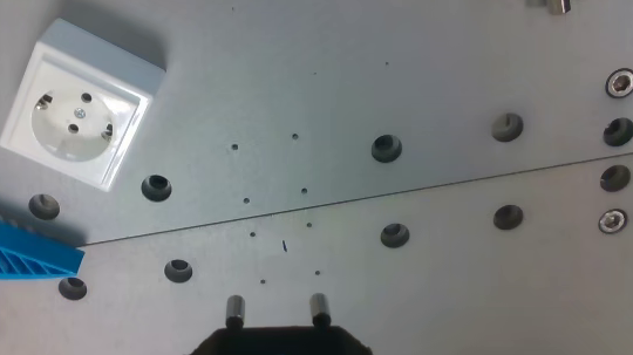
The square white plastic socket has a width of 5.8 cm.
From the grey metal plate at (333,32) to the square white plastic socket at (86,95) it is 13.4 cm.
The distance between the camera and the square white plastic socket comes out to 37.0 cm.
